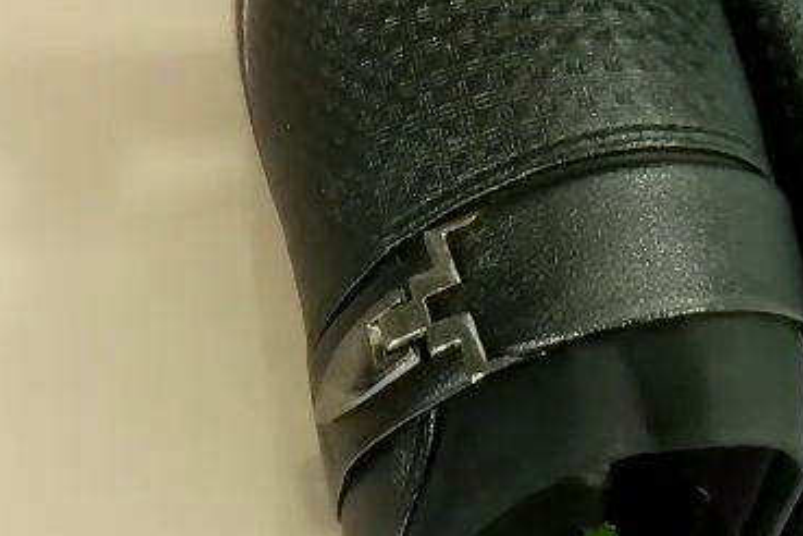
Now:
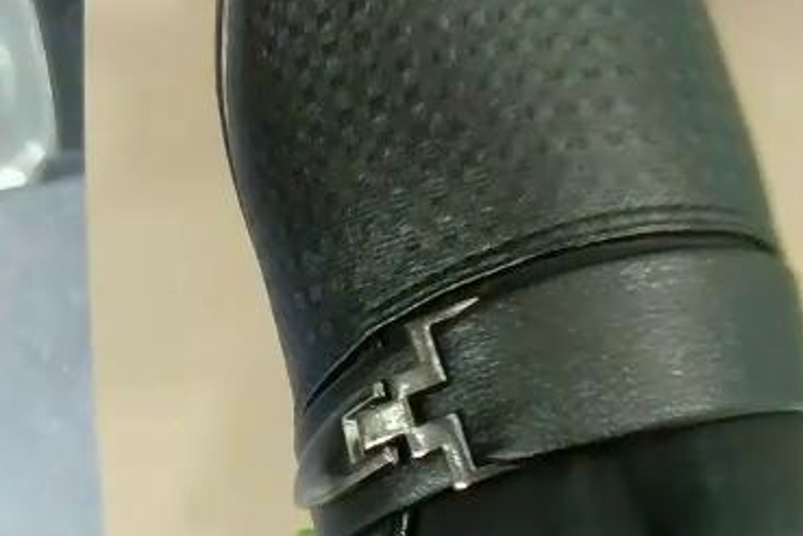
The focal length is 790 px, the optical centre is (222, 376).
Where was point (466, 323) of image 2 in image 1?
moved
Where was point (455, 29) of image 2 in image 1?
moved
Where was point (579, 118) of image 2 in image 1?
moved
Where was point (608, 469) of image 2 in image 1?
on the gripper
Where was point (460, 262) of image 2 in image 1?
moved
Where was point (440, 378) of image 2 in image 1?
moved
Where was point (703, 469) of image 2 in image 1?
on the gripper
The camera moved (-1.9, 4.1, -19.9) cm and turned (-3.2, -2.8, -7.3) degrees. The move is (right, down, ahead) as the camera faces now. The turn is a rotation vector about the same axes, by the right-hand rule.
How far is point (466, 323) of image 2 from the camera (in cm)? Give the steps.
Same point in image 1: it moved, so can't triangulate
Depth: about 9.4 cm
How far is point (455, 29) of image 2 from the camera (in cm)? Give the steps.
Same point in image 1: it moved, so can't triangulate
Depth: about 9.5 cm
